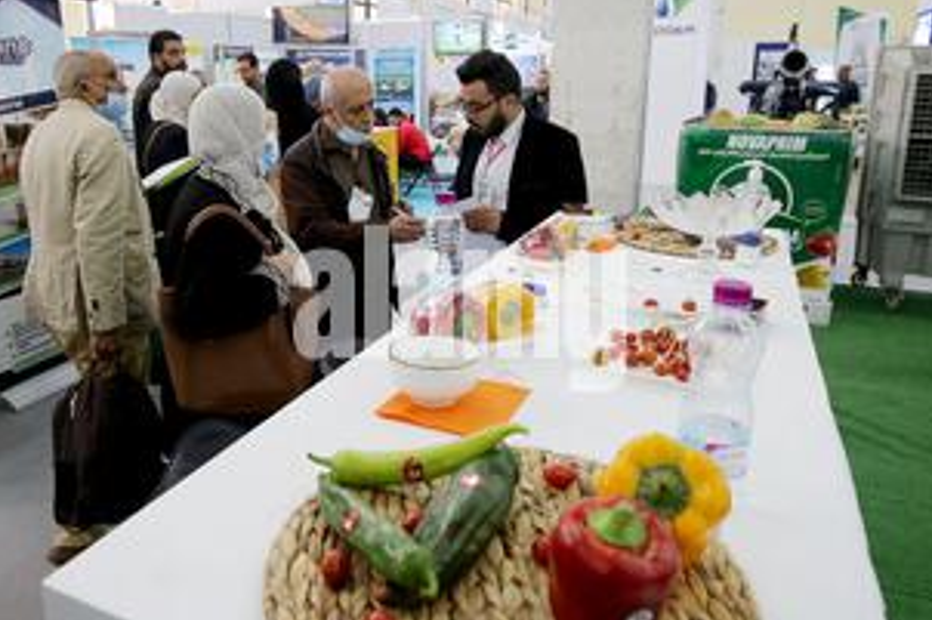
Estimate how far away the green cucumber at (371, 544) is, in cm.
99.0
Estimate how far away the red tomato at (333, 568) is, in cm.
100.4
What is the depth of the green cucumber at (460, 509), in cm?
103.5
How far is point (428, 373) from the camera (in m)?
1.545
